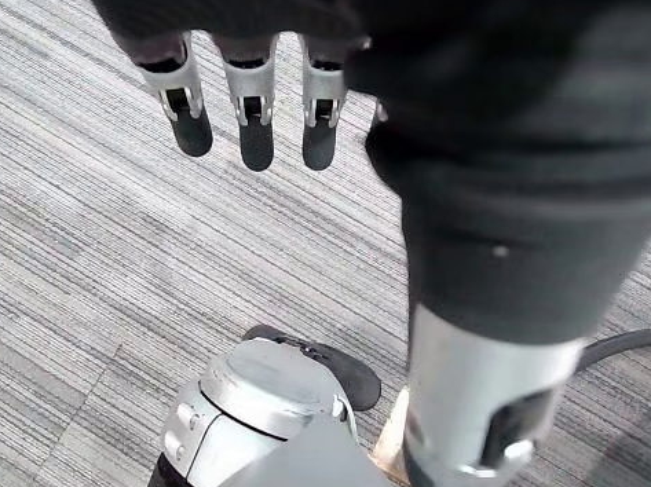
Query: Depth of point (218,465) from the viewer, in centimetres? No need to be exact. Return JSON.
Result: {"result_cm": 19}
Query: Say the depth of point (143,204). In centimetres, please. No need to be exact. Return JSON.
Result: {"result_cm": 57}
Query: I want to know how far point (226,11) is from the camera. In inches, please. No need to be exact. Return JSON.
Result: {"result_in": 3}
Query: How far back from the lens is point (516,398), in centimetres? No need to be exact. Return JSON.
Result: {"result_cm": 6}
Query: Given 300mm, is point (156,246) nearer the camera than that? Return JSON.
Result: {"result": false}
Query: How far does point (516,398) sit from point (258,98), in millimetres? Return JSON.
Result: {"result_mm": 147}
